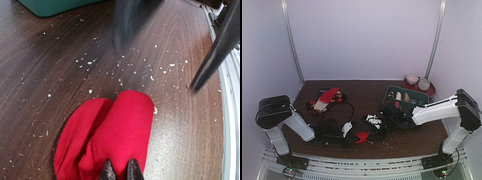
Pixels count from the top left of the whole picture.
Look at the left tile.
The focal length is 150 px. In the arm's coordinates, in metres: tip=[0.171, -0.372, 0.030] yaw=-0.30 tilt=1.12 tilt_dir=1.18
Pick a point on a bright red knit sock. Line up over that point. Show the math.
Bright red knit sock: pixel (115, 133)
Spot straight below the gripper: (120, 165)
Gap right in the image ≈ -0.007 m
Gap up in the image ≈ 0.018 m
Image right, in the arm's axes = (cos(yaw), sin(yaw)) = (cos(-0.30), sin(-0.30)) = (0.955, -0.296)
Image up, in the arm's axes = (-sin(yaw), cos(yaw)) = (0.296, 0.955)
Move = gap right · image right + gap up · image up = -0.007 · (0.955, -0.296) + 0.018 · (0.296, 0.955) = (-0.001, 0.019) m
Goal = tip + move = (0.171, -0.372) + (-0.001, 0.019) = (0.170, -0.353) m
Length of the move = √((-0.001)² + 0.019²) = 0.019 m
Lined up to begin with (within 0.02 m)? 0.019 < 0.02, so yes
